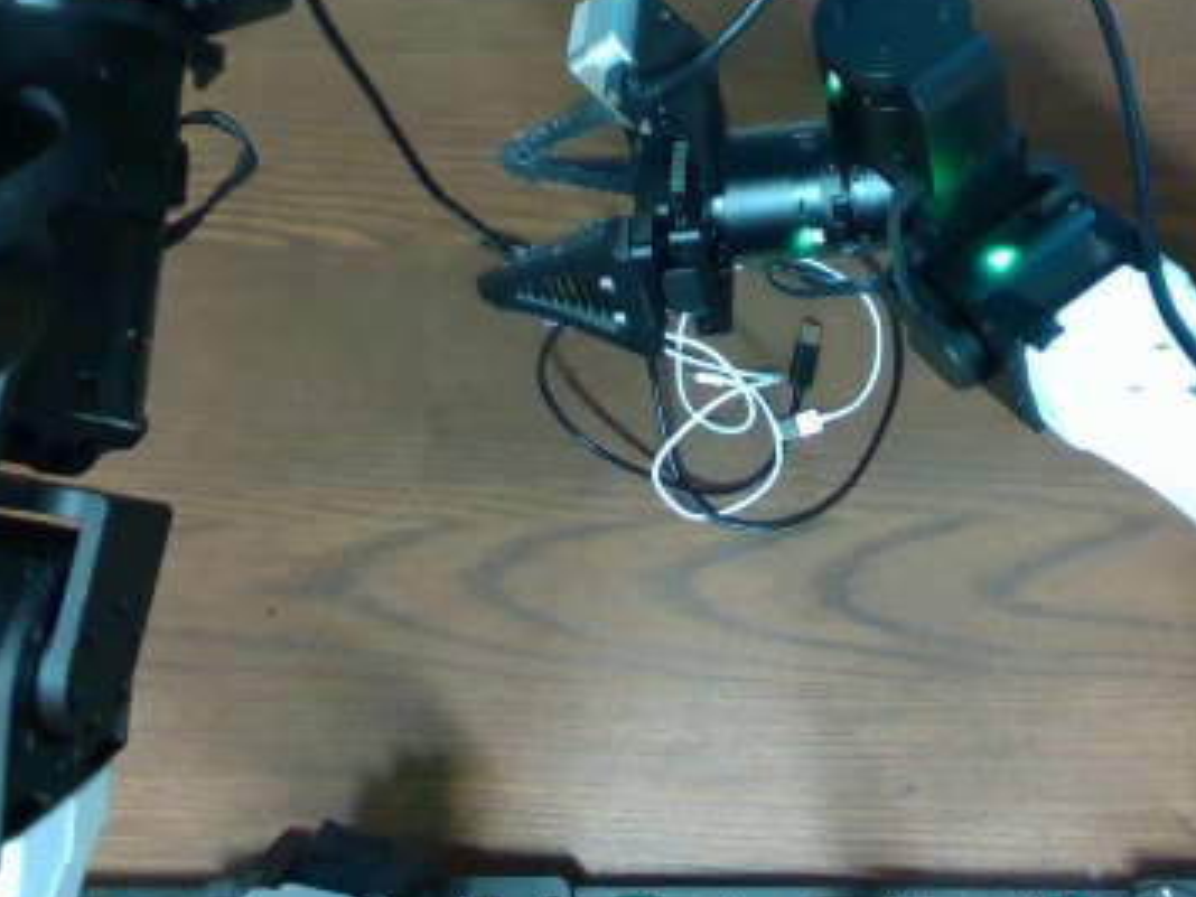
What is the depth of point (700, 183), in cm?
60.6
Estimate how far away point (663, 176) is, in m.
0.611
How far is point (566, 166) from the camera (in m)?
0.688
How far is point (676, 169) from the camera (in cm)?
61.2
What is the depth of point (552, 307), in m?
0.637
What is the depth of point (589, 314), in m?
0.635
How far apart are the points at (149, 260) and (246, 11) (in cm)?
6.6
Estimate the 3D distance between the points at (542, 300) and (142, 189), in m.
0.280
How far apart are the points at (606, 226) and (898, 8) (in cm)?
14.1
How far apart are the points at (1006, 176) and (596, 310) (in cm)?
17.6
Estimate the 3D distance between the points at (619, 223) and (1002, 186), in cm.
14.9
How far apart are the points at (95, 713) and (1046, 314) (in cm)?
34.0
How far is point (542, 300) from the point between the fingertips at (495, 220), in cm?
5.1
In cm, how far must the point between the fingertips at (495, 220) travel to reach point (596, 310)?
6.5
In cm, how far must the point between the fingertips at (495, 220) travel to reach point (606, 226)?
8.0
